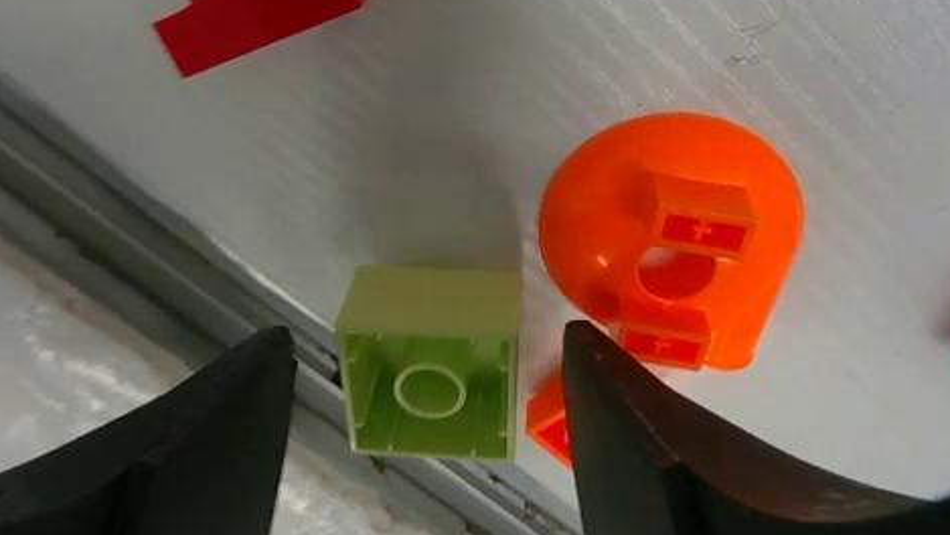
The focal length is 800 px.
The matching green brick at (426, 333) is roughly 0.03 metres across.
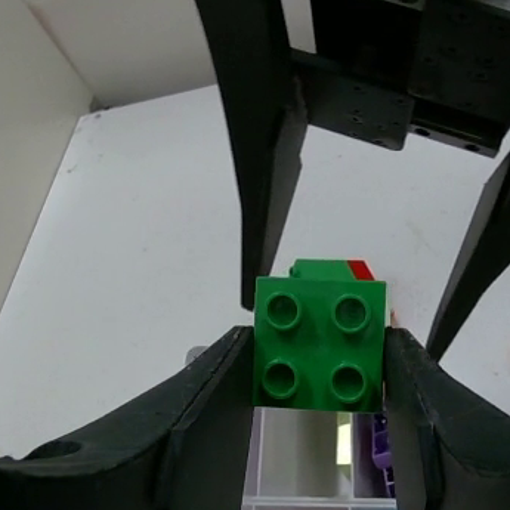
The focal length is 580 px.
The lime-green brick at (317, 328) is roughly 0.03 metres across.
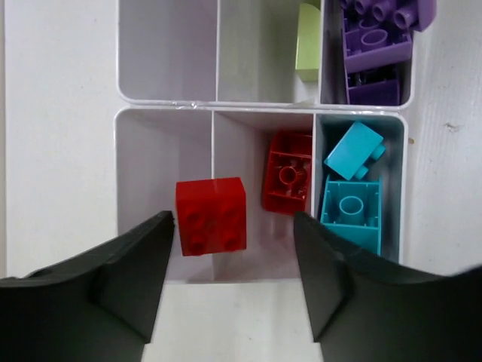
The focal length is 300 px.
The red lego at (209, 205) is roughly 0.03 metres across.
